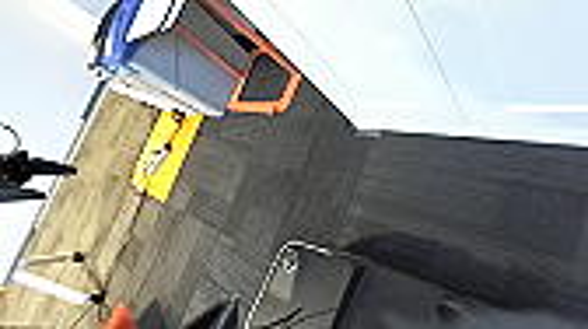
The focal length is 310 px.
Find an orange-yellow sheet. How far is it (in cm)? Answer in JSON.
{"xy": [155, 183], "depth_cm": 200.6}
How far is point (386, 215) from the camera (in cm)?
100.2
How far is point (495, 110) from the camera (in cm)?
75.3
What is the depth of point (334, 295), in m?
0.721
